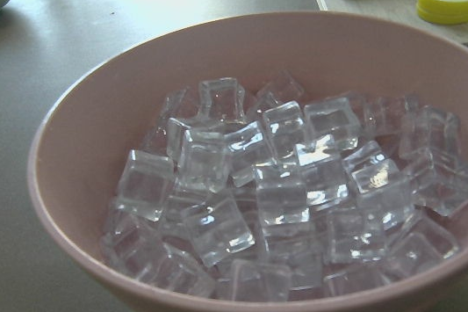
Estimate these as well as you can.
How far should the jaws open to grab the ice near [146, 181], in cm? Maybe 2.3 cm.
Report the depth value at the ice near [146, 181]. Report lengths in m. Approximately 0.190 m.
